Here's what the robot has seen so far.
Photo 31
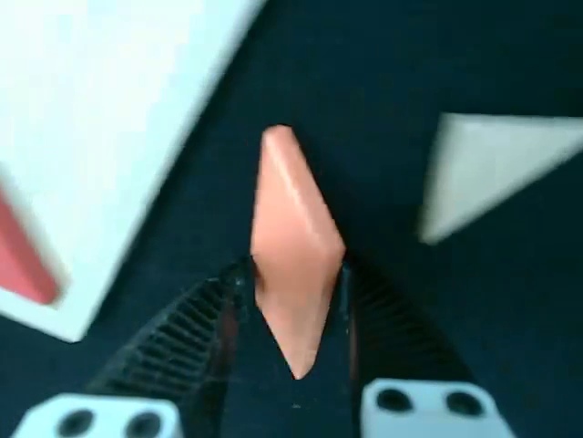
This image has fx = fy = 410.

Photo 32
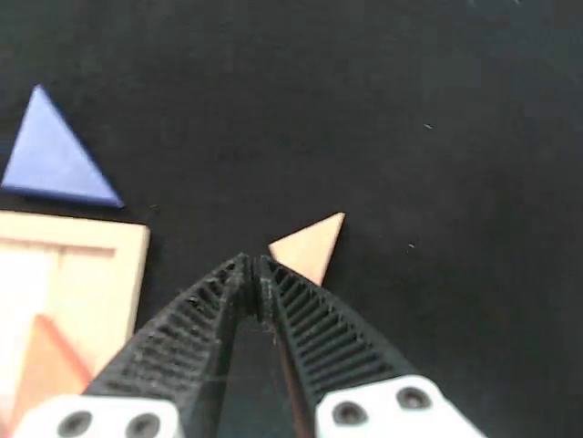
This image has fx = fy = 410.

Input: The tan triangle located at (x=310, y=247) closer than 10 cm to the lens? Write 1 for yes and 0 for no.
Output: 0
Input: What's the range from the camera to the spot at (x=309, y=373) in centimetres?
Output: 8.7
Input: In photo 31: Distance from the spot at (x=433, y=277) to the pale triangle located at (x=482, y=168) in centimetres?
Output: 3.9
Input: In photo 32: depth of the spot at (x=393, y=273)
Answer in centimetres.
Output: 17.7
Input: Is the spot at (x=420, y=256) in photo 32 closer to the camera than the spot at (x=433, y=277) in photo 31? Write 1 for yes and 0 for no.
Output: 0
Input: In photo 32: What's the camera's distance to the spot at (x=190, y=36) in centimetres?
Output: 20.2
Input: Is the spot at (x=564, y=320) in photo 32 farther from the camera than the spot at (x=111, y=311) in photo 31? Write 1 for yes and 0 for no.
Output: 1
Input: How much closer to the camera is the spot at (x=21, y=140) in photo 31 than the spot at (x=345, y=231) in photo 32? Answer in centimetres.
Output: 7.4
